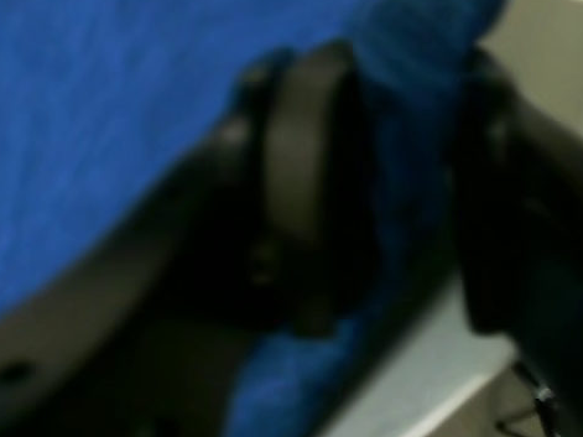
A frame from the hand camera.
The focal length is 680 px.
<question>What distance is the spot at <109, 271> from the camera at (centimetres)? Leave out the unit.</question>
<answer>7.9</answer>
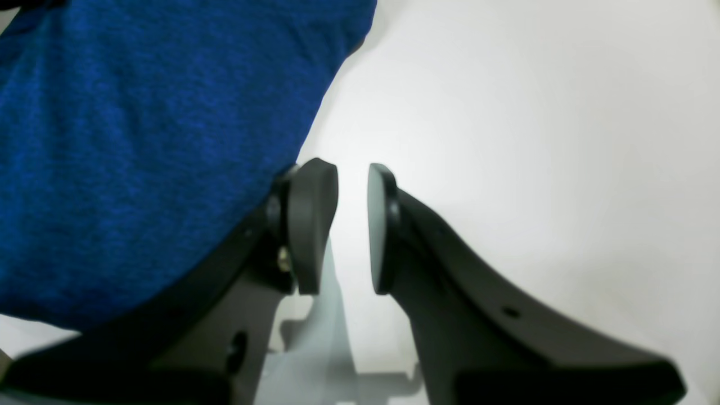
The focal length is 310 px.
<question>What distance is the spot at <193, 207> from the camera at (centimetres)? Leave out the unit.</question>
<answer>14.6</answer>
